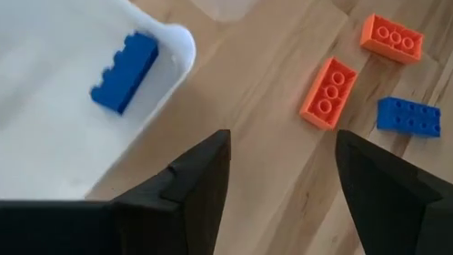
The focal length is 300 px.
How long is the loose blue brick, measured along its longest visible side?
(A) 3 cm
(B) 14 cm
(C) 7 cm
(C) 7 cm
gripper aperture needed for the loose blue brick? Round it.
3 cm.
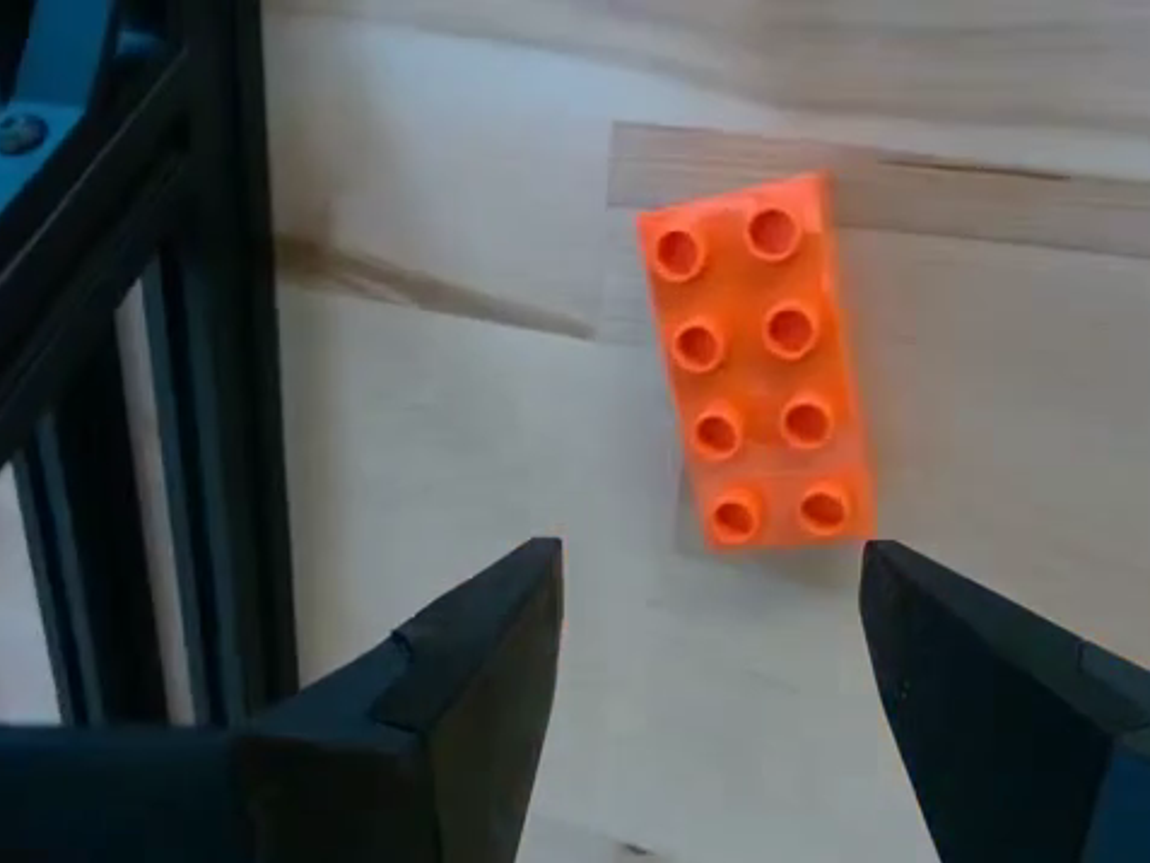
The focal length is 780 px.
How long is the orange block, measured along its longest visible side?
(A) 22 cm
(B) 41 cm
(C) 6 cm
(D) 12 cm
(C) 6 cm
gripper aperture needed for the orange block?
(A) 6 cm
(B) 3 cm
(B) 3 cm
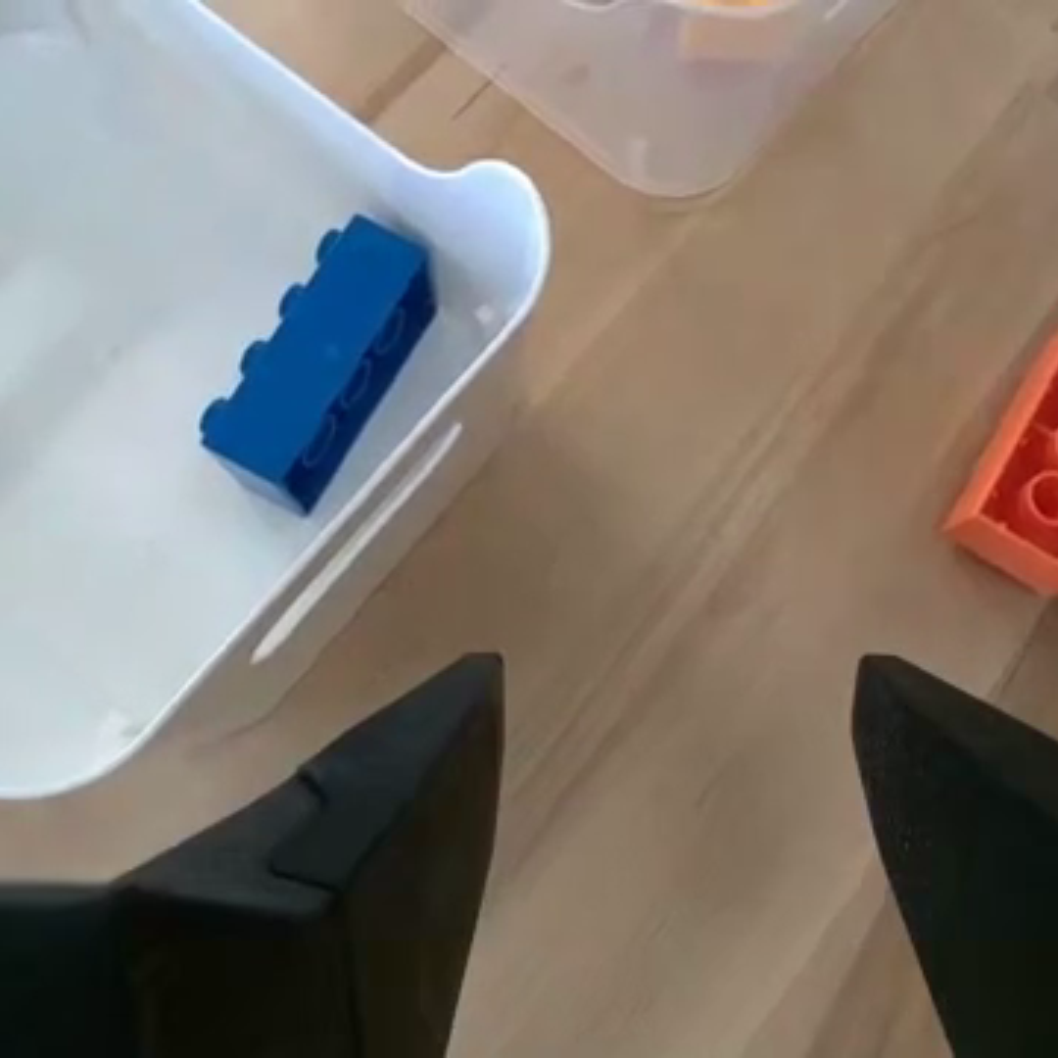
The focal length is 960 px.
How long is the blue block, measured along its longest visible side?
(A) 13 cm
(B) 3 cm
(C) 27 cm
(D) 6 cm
(D) 6 cm
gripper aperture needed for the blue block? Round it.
3 cm.
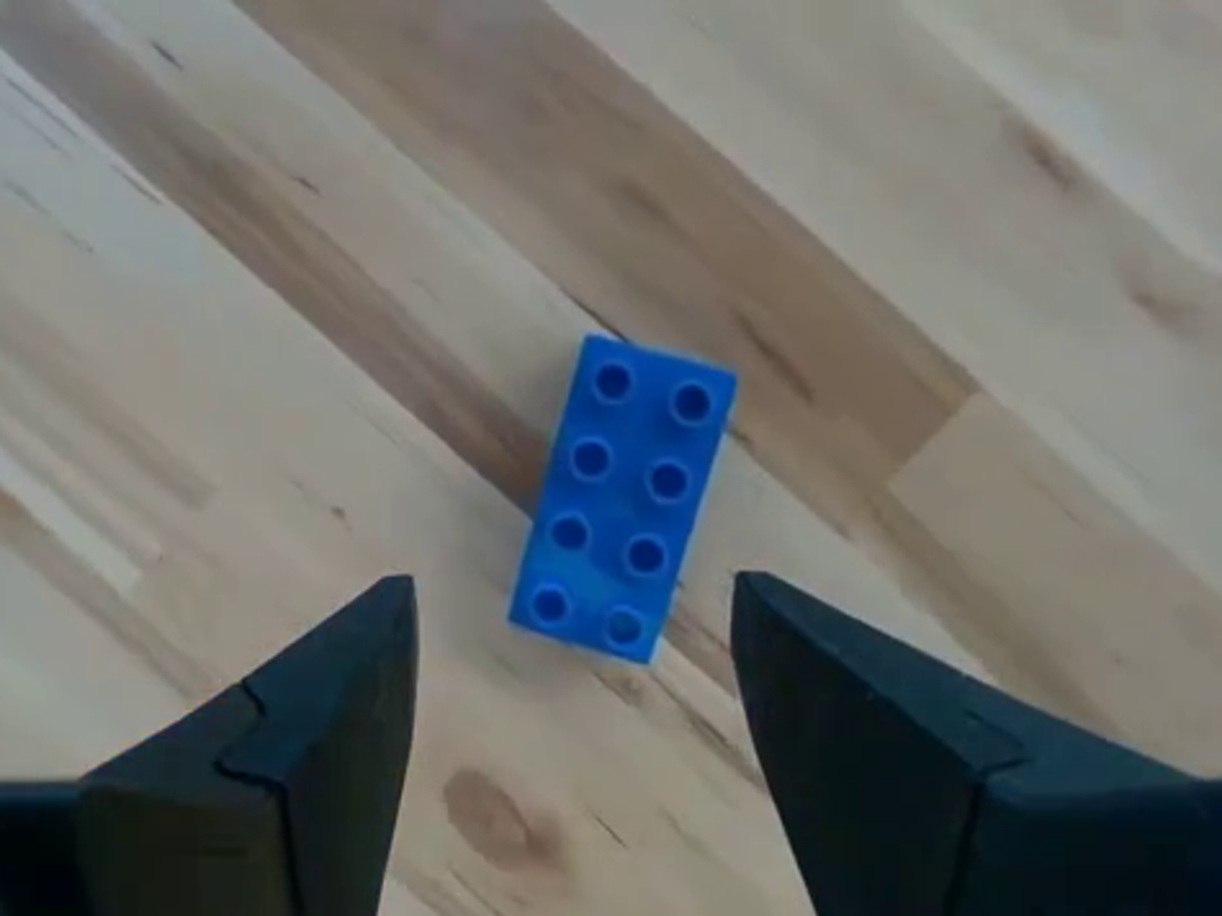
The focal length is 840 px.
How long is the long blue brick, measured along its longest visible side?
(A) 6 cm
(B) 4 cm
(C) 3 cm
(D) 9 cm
(A) 6 cm
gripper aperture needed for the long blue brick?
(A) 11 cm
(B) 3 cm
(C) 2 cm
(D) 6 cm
(B) 3 cm
